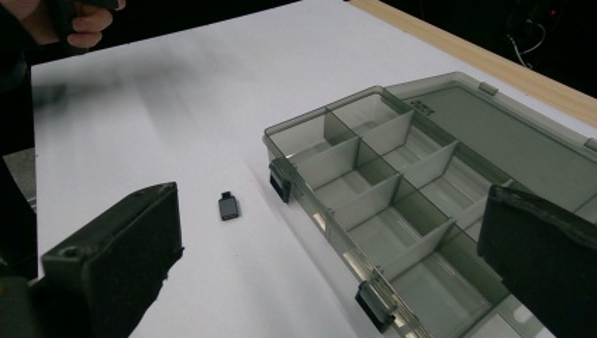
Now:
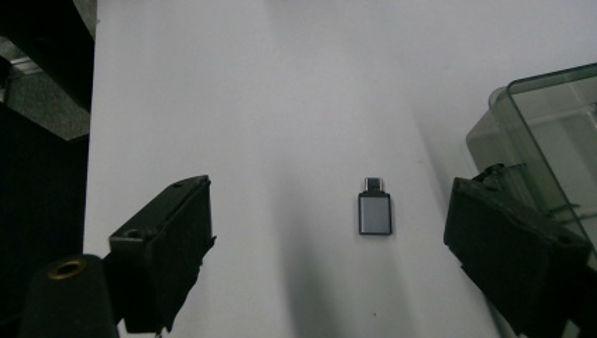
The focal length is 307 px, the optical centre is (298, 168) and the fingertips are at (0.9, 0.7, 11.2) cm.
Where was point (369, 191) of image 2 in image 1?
[223, 198]
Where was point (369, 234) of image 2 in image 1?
[227, 218]
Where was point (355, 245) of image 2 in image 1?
[221, 226]
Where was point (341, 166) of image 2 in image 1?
[208, 191]
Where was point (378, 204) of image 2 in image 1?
[229, 202]
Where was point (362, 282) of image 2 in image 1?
[228, 242]
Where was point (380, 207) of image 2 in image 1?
[230, 203]
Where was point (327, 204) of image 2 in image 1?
[202, 211]
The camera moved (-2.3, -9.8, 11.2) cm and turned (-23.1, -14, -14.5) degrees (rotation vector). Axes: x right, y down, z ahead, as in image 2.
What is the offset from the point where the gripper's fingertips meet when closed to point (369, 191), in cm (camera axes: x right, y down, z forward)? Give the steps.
Same point in image 1: (223, 198)
Lens distortion: small
Without the rotation = (223, 198) rotated by (23.1, 14, 14.5) degrees = (309, 62)
Parallax in y = 62 - 191 = -129 px
Pixels from centre = 62 - 168 = -106 px
Depth = (focal length × move down - pixels from centre × move ahead) / parallax = (307 × (-9.8) - (-106) × 11.2) / (-129) = (-3008.6 - (-1187.2)) / (-129) = -1821.4 / (-129) = 14.1 cm
Right of the camera = (x - centre x) × depth / focal length = (369 - 298) × 14.1 / 307 = 3.3 cm
Down from the camera = (y - centre y) × depth / focal length = (191 - 168) × 14.1 / 307 = 1.1 cm
From the fingertips = (right, down, depth) - fingertips = (3.3, 1.1, 14.1) - (0.9, 0.7, 11.2) = (2.4, 0.4, 2.9) cm
Would the fingertips close on that exact spot? no
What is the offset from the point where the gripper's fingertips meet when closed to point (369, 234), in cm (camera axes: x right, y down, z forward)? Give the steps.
Same point in image 1: (227, 218)
Lens distortion: small
Without the rotation = (227, 218) rotated by (23.1, 14, 14.5) degrees = (308, 83)
Parallax in y = 83 - 234 = -151 px
Pixels from centre = 83 - 168 = -85 px
Depth = (focal length × move down - pixels from centre × move ahead) / parallax = (307 × (-9.8) - (-85) × 11.2) / (-151) = (-3008.6 - (-952)) / (-151) = -2056.6 / (-151) = 13.6 cm
Right of the camera = (x - centre x) × depth / focal length = (369 - 298) × 13.6 / 307 = 3.1 cm
Down from the camera = (y - centre y) × depth / focal length = (234 - 168) × 13.6 / 307 = 2.9 cm
From the fingertips = (right, down, depth) - fingertips = (3.1, 2.9, 13.6) - (0.9, 0.7, 11.2) = (2.2, 2.2, 2.4) cm
Would the fingertips close on that exact spot? no
